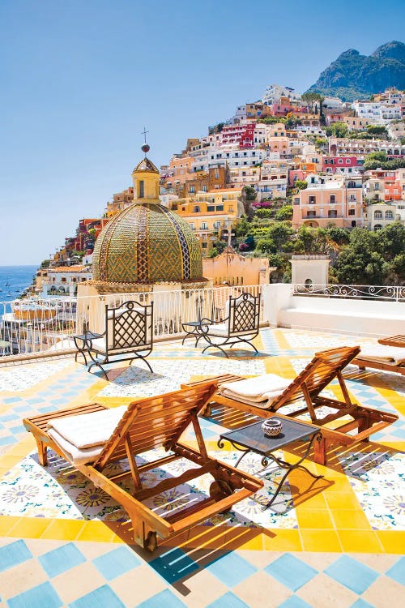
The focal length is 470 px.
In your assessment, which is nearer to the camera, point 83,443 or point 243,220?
point 83,443

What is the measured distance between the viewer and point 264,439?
9.37 ft

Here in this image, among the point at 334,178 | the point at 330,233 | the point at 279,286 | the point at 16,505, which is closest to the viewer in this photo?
the point at 16,505

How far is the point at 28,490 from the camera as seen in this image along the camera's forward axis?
9.90 feet

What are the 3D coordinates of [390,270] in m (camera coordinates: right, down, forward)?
(21.92, -3.93, 54.91)

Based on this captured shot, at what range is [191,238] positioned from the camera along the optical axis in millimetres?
17875

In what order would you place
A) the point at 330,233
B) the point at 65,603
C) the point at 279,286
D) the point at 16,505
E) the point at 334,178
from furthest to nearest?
the point at 334,178, the point at 330,233, the point at 279,286, the point at 16,505, the point at 65,603

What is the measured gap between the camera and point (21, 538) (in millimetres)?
2504

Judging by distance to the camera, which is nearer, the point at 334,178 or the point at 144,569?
the point at 144,569

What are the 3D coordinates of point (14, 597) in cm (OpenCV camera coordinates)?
(-83, 129, 207)

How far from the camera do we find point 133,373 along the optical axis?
6.20 meters

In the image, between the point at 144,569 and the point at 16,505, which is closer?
the point at 144,569

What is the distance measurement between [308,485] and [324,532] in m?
0.54

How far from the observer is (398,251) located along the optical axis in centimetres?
5703

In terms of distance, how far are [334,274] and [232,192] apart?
2325 cm

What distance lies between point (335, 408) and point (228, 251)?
35.5 meters

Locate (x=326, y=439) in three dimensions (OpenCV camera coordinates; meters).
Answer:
(0.88, 0.96, 3.31)

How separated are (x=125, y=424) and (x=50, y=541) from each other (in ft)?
2.41

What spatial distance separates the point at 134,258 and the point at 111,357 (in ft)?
32.6

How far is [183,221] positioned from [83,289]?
180 inches

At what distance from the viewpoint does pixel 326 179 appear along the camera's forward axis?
245ft

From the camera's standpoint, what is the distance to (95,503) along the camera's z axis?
2.87m

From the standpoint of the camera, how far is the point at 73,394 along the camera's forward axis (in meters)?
5.12
